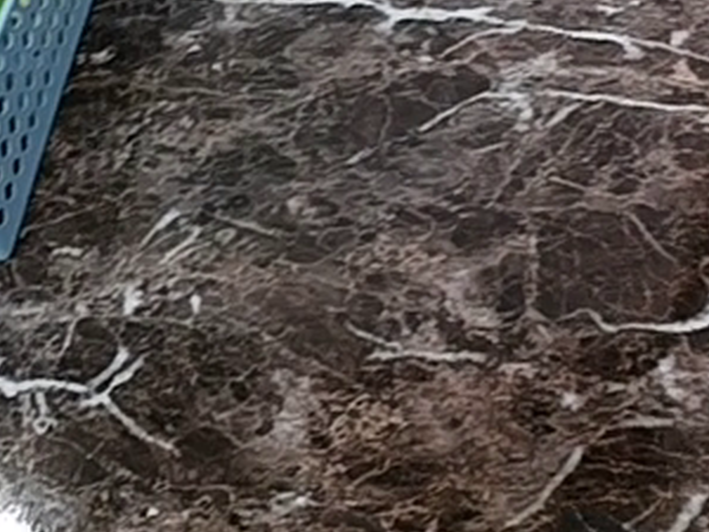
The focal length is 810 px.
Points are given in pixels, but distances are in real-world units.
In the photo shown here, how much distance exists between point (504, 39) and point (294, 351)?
0.198 m

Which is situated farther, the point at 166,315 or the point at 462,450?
the point at 166,315

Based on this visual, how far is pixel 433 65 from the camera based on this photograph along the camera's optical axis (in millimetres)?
409

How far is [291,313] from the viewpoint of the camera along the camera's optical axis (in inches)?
13.87

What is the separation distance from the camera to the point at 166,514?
31.3cm

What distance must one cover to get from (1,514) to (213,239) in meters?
0.159

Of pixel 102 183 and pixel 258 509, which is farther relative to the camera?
pixel 102 183

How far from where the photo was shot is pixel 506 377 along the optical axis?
1.076 ft

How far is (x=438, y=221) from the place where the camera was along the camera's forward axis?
14.37 inches

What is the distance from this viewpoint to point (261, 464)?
321 millimetres

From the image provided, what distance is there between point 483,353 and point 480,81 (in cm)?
14.4

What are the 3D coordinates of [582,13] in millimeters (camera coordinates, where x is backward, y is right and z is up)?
(-414, 127, 132)

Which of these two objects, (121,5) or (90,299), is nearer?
(90,299)

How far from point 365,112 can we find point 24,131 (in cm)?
17.5

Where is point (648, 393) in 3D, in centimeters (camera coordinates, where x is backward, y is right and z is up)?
(-31.6, 12.1, -5.4)

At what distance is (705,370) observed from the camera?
1.041 ft

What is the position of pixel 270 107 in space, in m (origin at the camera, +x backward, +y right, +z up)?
(-0.408, -0.043, 0.081)

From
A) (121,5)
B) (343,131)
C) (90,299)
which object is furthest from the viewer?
(121,5)

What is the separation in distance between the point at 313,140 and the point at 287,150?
0.045ft

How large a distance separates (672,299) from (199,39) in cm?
28.6

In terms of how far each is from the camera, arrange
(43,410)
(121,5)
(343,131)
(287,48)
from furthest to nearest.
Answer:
(121,5)
(287,48)
(343,131)
(43,410)

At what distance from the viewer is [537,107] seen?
1.276 ft

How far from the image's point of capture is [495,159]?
14.86 inches
